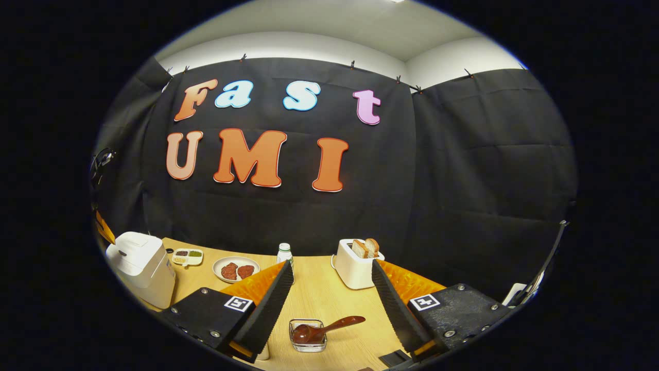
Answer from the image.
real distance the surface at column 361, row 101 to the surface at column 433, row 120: 48.7cm
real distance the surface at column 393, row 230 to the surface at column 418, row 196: 27.8cm
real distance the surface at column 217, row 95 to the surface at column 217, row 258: 96.1cm
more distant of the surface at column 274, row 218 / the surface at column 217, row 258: the surface at column 274, row 218
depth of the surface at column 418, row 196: 87.9cm
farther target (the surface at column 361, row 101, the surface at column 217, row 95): the surface at column 361, row 101
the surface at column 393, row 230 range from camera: 92.5cm
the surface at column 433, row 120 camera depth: 83.5cm
